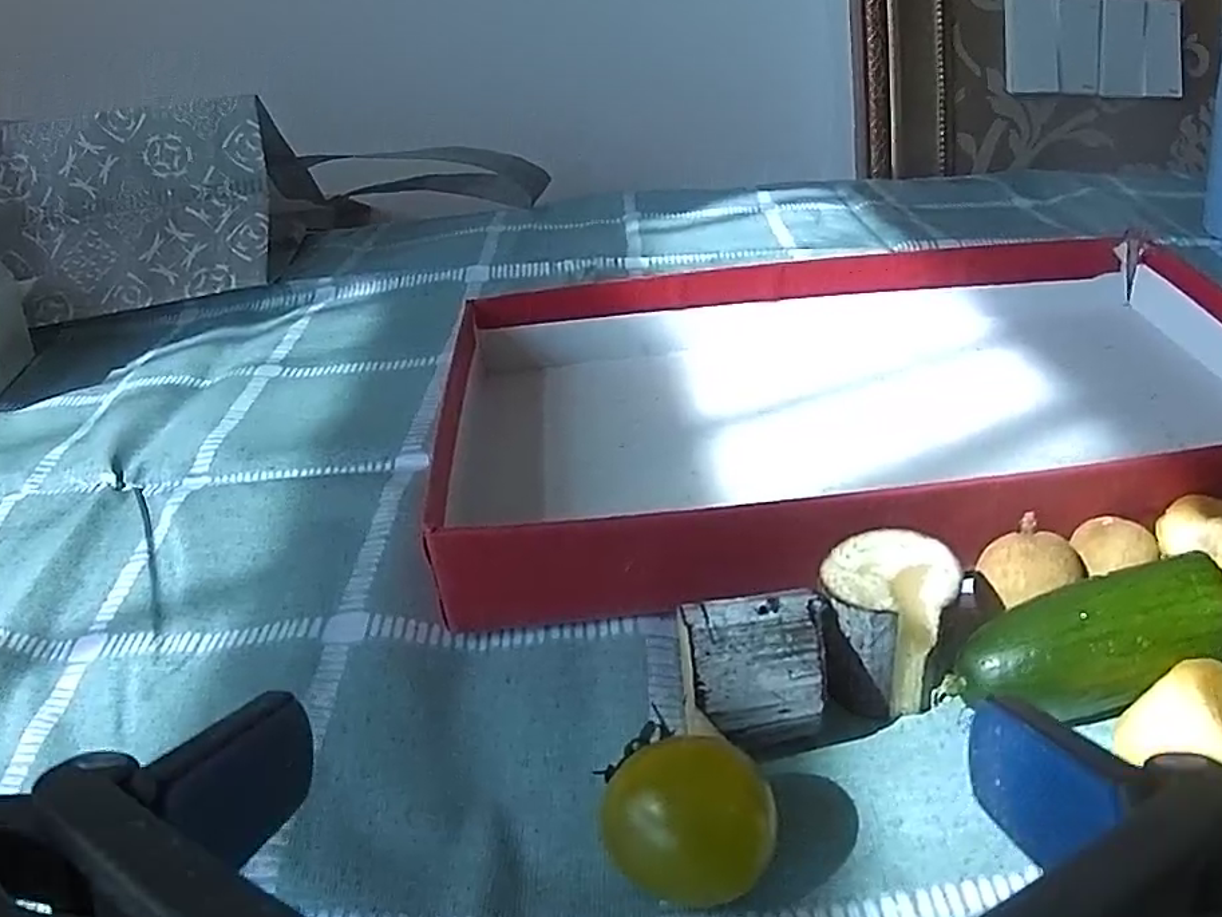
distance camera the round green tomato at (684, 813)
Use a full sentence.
The camera is separated from the round green tomato at (684, 813) by 17.9 cm.
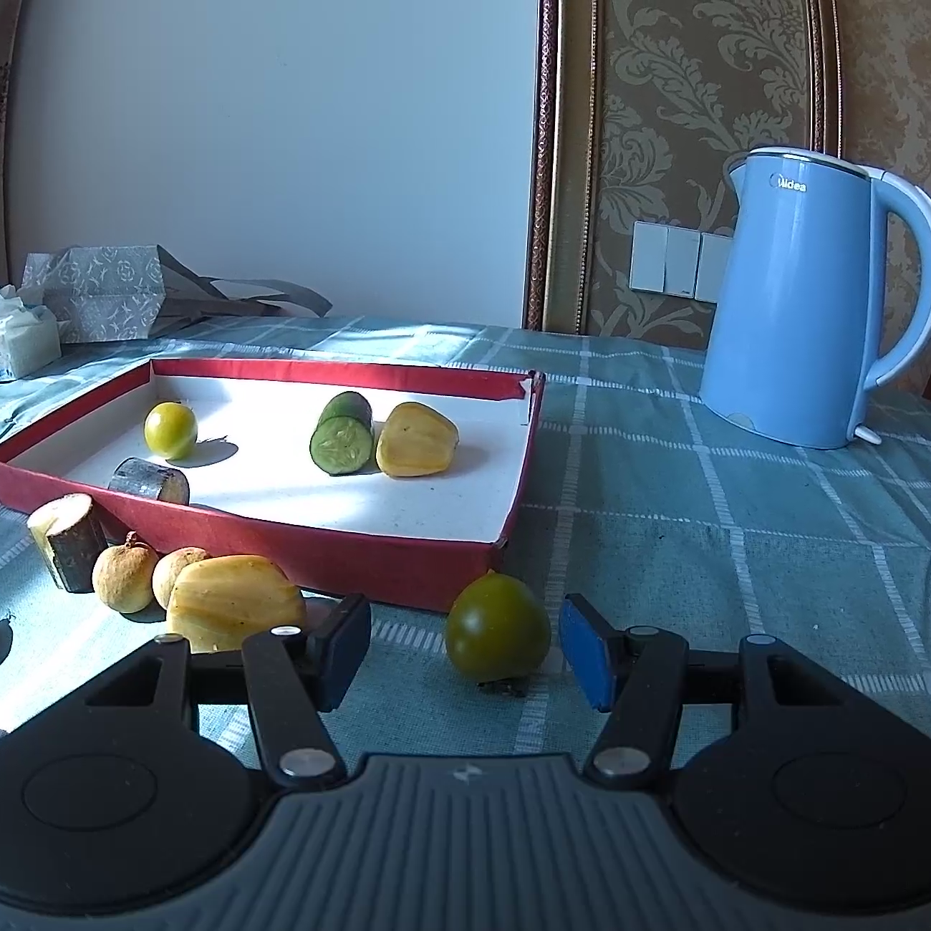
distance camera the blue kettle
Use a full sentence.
The camera is separated from the blue kettle by 34.6 cm.
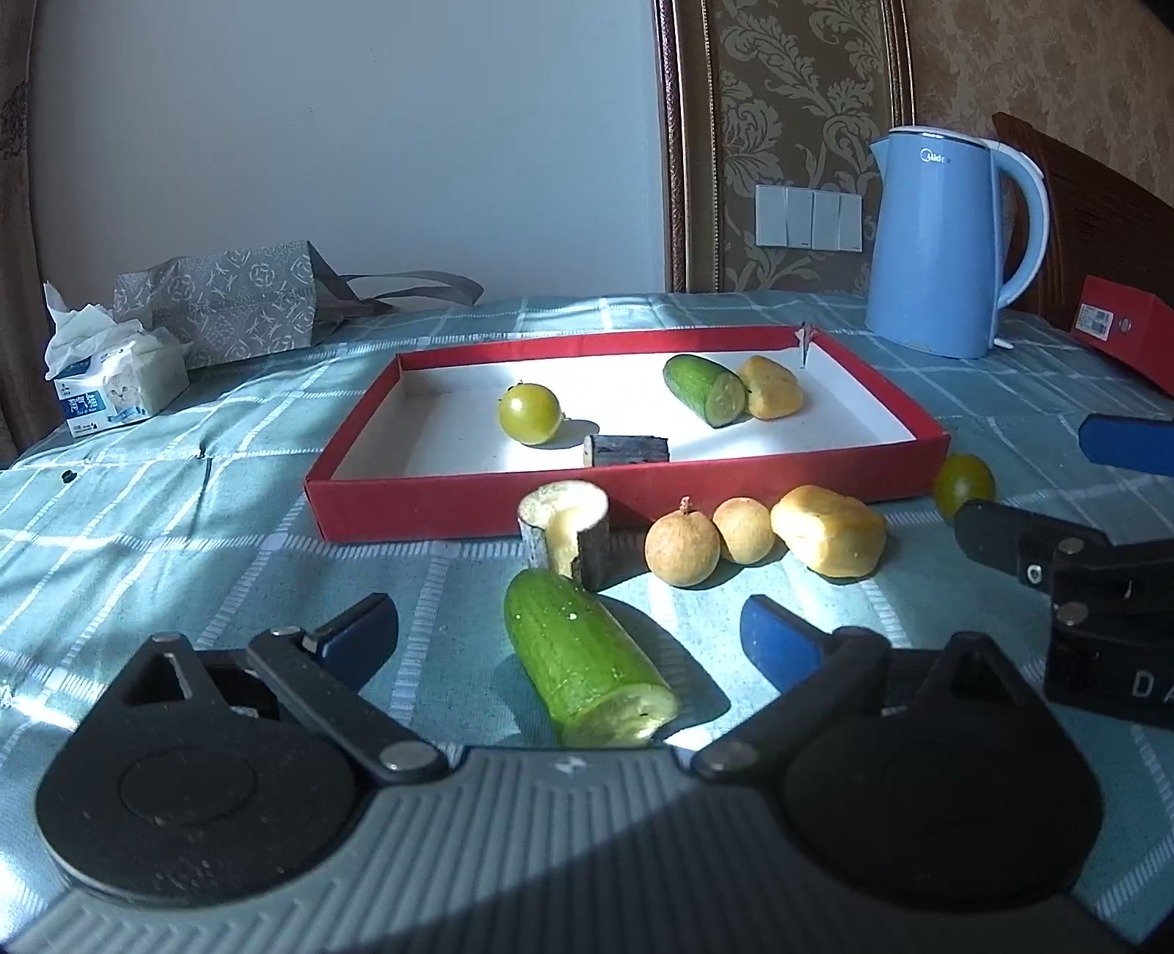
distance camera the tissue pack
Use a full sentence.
The camera is separated from the tissue pack by 39.1 cm.
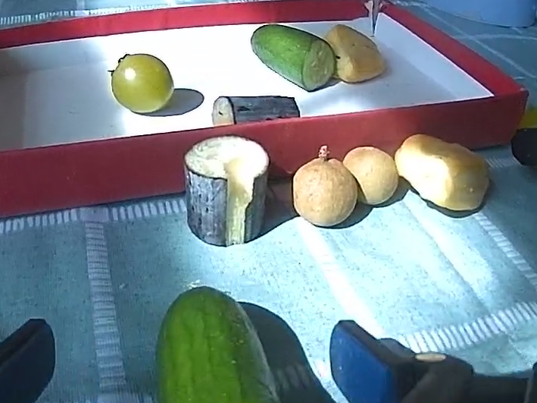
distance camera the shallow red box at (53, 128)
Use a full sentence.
The camera is separated from the shallow red box at (53, 128) by 31.5 cm.
